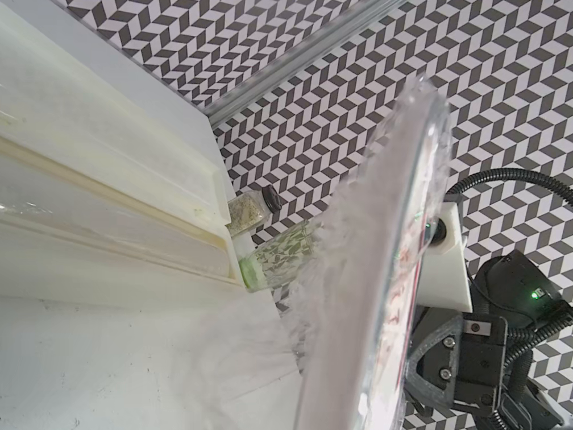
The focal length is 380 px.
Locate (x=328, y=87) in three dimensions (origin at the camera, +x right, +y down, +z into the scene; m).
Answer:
(0.083, -0.242, 0.851)

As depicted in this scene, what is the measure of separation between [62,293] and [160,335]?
0.468 feet

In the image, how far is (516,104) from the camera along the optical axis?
0.757m

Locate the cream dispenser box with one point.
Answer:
[23, 203]

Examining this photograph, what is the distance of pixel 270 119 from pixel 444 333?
2.189ft

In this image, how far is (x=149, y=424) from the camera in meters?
0.342

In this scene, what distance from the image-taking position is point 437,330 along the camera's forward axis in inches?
11.27

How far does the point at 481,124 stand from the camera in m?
0.770

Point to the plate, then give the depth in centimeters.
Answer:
[347,334], 8.0 centimeters

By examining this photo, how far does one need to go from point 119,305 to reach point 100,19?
42.4 centimetres

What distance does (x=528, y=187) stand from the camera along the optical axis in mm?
738

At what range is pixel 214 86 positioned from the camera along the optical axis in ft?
2.710

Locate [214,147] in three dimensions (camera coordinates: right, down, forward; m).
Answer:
(-0.161, -0.132, 0.850)

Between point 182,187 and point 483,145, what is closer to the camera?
point 182,187

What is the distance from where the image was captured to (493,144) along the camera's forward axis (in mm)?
761

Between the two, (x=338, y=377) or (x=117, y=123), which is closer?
(x=338, y=377)

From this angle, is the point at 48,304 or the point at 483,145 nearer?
the point at 48,304

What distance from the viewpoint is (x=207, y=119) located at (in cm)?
89.0
